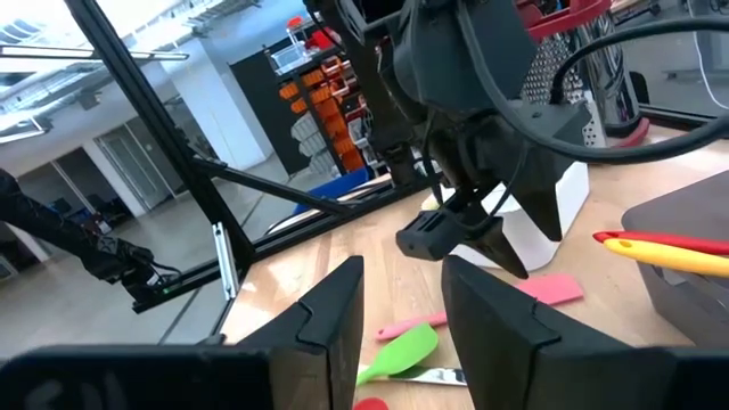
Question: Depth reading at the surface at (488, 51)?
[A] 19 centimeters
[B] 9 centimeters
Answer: A

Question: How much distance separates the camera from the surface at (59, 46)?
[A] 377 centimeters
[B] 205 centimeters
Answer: A

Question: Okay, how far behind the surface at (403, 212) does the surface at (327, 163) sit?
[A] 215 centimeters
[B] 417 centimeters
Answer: A

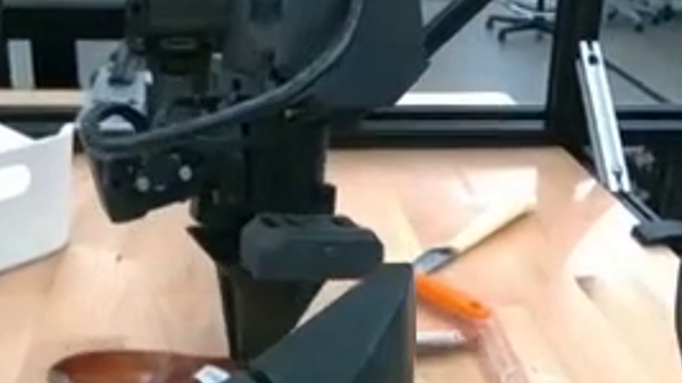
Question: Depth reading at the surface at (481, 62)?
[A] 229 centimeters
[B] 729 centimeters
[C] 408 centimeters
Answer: C

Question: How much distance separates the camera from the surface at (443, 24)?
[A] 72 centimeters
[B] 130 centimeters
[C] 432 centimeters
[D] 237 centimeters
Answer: A

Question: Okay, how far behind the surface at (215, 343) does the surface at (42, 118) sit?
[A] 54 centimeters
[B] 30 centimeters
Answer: B

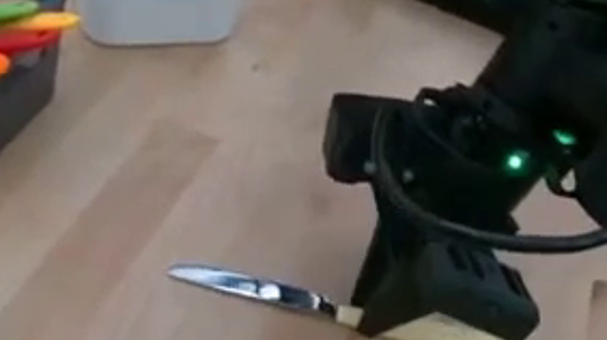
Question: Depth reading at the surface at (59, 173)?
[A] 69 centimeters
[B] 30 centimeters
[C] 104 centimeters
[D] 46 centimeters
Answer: D

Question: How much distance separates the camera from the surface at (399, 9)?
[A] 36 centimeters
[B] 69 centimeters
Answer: B

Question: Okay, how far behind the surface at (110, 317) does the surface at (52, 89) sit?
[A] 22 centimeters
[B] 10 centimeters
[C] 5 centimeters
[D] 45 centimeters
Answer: B

